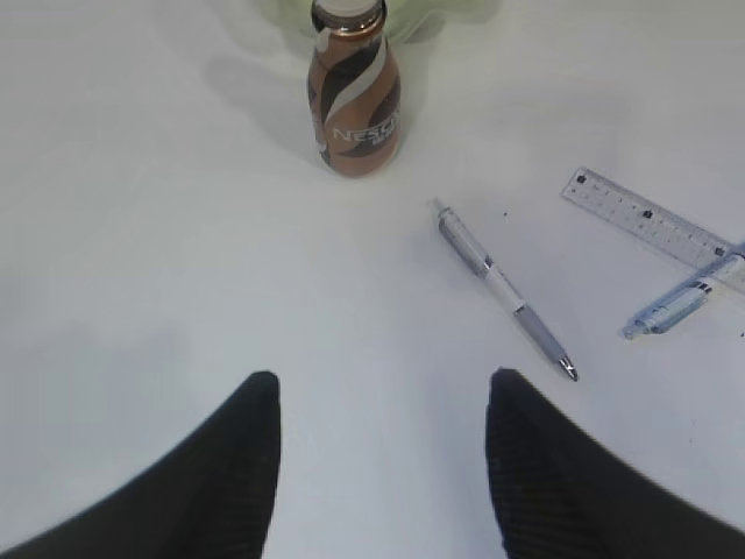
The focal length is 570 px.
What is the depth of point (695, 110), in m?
0.423
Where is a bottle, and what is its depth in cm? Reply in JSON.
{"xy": [353, 76], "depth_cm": 30.7}
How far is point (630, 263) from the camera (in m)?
0.386
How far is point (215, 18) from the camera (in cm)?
45.1
